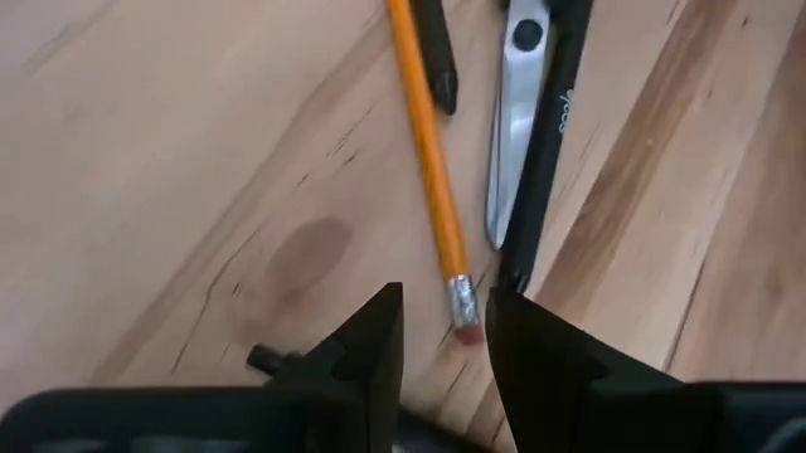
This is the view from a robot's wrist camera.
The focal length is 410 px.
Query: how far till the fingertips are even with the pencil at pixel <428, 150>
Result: about 3.9 centimeters
